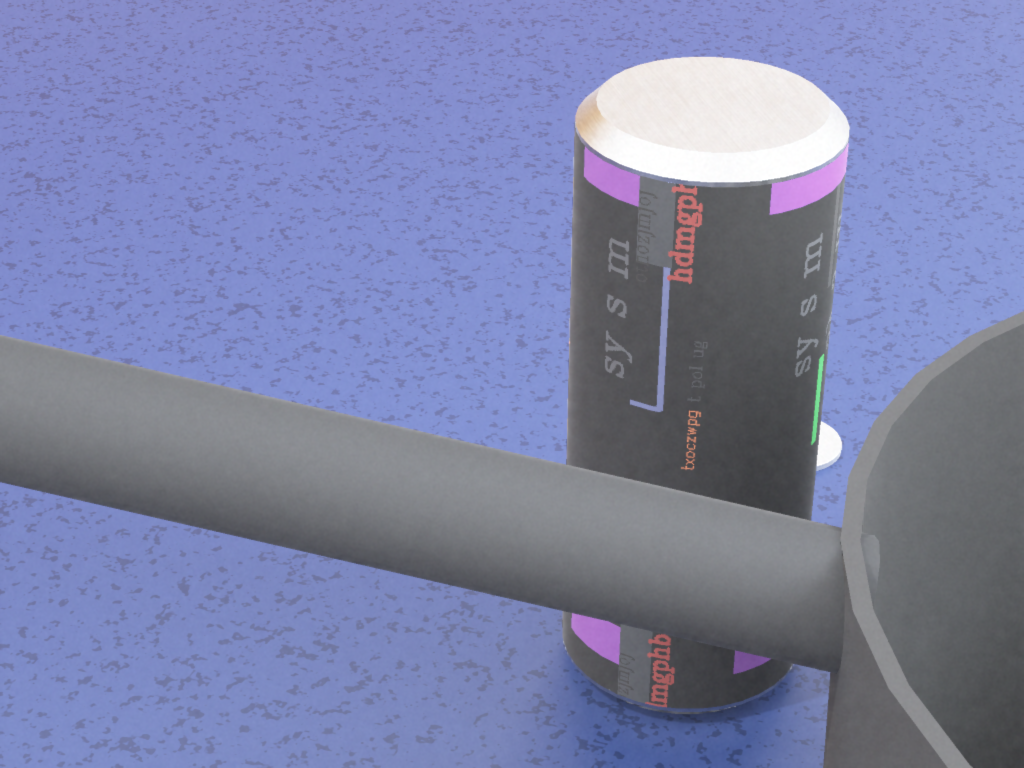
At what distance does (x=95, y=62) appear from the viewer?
763 mm

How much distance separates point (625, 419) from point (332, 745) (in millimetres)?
97

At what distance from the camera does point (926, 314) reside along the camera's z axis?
2.010ft

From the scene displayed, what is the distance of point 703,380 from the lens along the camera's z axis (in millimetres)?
413

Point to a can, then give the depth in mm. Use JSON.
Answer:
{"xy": [700, 322], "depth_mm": 407}

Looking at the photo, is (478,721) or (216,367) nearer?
(478,721)

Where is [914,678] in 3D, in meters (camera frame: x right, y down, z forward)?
(0.075, 0.055, 0.399)

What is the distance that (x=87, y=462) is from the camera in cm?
31.7

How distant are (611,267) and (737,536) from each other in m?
0.103

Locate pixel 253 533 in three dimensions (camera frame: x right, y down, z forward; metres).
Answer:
(-0.039, 0.023, 0.322)

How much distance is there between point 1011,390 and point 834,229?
0.165 feet

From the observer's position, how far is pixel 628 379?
1.375 ft

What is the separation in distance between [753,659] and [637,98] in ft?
0.407

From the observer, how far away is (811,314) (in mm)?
416

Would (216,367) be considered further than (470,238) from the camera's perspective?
No

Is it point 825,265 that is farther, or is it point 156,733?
point 156,733

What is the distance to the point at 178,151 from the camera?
0.701 metres

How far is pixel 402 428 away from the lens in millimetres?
327
